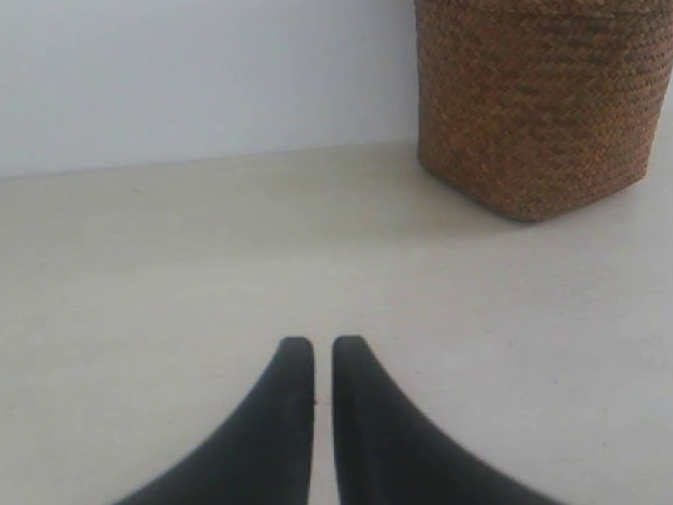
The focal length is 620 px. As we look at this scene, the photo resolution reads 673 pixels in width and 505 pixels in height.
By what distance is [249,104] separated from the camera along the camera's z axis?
0.65 meters

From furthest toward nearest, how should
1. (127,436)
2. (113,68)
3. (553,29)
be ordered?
1. (113,68)
2. (553,29)
3. (127,436)

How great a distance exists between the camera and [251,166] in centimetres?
65.0

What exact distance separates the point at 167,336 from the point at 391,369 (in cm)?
15.4

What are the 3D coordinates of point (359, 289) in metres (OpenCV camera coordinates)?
(0.017, 0.028, 0.463)

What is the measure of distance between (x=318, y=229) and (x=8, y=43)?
341mm

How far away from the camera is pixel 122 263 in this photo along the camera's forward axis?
500 mm

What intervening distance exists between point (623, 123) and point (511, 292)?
168mm

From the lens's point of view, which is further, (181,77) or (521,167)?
(181,77)

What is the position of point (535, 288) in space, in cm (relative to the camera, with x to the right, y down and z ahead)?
(14.6, 2.6, 45.9)

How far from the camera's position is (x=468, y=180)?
0.55 meters

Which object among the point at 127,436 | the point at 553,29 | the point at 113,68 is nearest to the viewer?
the point at 127,436

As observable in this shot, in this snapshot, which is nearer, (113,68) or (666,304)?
(666,304)

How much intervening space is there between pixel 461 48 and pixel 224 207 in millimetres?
252

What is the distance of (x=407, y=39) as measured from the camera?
24.97 inches

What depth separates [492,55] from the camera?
0.47 meters

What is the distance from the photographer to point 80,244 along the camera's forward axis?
0.53 meters

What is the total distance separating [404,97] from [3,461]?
1.655 ft

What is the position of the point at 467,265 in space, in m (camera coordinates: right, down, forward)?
(0.103, 0.010, 0.486)

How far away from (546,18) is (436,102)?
12.8cm

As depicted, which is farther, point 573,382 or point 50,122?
point 50,122

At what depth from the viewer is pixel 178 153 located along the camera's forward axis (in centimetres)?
66.1

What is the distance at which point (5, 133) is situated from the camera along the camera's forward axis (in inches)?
24.33
